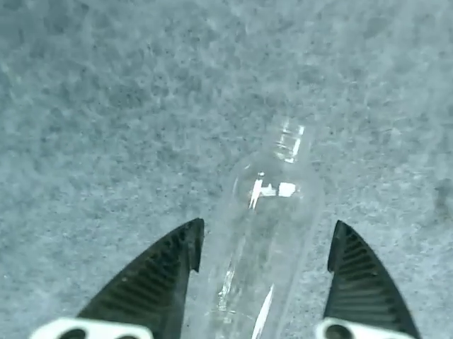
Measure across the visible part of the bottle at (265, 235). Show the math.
Real size: about 5.0 cm
Edge pixels: (214, 218), (307, 249)
Size in the image = sqrt((307 - 214)^2 + (249 - 218)^2) = 98 px
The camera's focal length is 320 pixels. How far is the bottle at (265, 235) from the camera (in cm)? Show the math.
Depth = focal length * real size / size in the image = 320 * 5.0 / 98 = 16.3 cm
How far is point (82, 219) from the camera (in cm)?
15.1
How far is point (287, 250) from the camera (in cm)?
16.1
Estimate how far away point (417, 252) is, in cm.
16.5
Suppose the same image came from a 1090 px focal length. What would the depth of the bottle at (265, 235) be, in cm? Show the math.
Depth = focal length * real size / size in the image = 1090 * 5.0 / 98 = 55.6 cm
